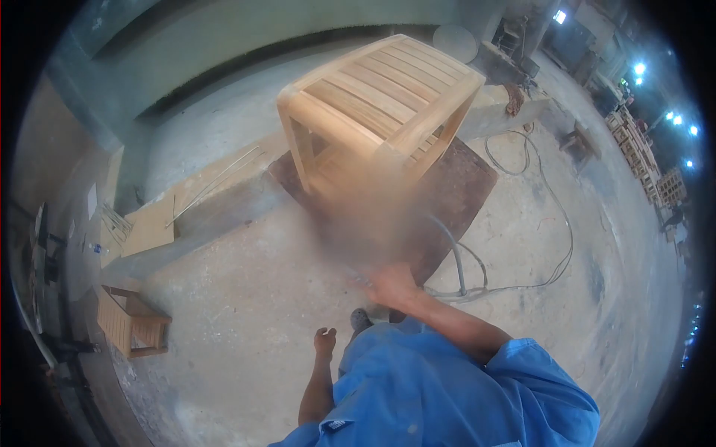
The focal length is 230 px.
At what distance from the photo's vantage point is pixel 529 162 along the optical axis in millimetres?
1834

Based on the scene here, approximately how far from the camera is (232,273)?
132.9 cm

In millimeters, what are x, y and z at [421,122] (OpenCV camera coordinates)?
(113, -191, 388)

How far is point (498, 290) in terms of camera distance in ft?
4.573

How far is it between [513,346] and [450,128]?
2.317ft

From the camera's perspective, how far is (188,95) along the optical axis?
155.6cm

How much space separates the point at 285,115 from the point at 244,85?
206.0 cm

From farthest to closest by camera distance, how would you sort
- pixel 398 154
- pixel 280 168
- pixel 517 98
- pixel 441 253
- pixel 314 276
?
pixel 517 98, pixel 314 276, pixel 280 168, pixel 441 253, pixel 398 154

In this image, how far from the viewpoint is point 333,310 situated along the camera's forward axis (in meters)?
1.301

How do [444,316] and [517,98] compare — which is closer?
[444,316]

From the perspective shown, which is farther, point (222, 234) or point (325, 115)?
point (222, 234)

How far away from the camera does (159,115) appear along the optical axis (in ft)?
4.830

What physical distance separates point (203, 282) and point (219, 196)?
0.738 meters

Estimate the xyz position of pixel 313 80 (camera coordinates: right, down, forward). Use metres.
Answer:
(-0.102, -0.310, 0.415)

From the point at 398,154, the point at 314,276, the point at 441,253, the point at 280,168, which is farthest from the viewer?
the point at 314,276

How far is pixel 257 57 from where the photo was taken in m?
1.709

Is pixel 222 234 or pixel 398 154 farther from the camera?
pixel 222 234

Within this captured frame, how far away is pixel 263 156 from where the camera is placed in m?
1.032

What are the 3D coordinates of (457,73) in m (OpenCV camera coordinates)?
(0.260, -0.407, 0.476)

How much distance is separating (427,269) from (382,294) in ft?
1.311

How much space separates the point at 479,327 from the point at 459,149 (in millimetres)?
841

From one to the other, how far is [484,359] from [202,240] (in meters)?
1.642

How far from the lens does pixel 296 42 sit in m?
1.750
